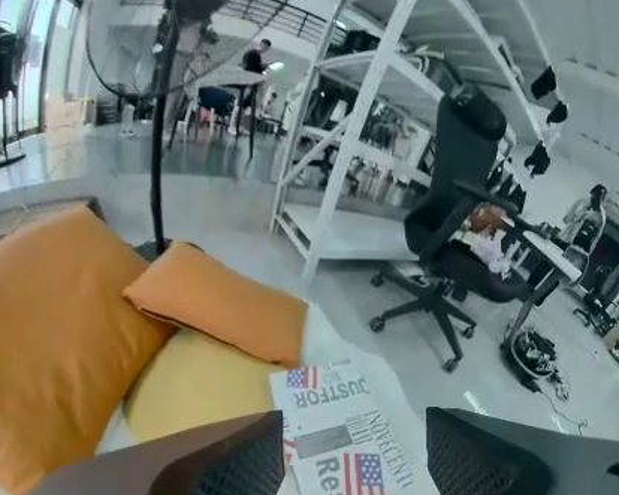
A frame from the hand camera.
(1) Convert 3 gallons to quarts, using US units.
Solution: 12 quarts
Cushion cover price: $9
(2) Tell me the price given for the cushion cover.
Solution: The cushion cover costs $9.
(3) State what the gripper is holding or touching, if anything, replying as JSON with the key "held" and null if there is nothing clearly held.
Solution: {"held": null}
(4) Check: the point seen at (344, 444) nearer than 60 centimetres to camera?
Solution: Yes
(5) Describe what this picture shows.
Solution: A tilted view of a bright, workshop-like room with orange and yellow cushions in front, a printed item with flag designs near the gripper, a black office chair, white shelving and a person in the background.
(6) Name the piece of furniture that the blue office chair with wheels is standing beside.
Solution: The office chair is black, not blue; it's beside a white metal shelving rack.
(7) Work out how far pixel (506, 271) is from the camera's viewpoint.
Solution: 70.3 centimetres
